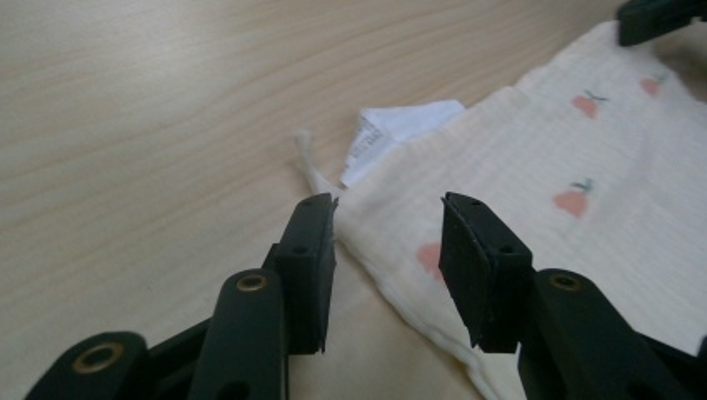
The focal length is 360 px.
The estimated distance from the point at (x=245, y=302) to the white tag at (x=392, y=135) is 11.7 centimeters.
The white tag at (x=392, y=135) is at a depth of 16.3 centimeters.
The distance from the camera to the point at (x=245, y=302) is 6.2 centimeters.
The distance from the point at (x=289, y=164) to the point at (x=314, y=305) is 8.3 centimeters.
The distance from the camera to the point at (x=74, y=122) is 13.2 centimeters.
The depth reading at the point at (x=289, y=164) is 14.5 centimeters.
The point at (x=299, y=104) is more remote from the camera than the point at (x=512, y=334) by 9.1 centimeters.
